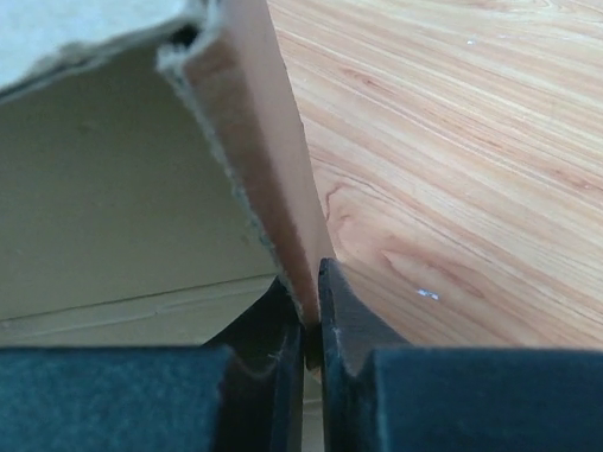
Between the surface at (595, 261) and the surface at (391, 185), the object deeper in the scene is the surface at (391, 185).
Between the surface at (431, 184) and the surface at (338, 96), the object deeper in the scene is the surface at (338, 96).
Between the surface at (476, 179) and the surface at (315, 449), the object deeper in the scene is the surface at (476, 179).
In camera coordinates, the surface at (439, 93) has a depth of 256mm.
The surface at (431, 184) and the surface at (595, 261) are 79mm apart.
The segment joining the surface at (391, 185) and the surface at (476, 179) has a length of 42mm.
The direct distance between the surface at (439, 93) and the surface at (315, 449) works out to 192mm.
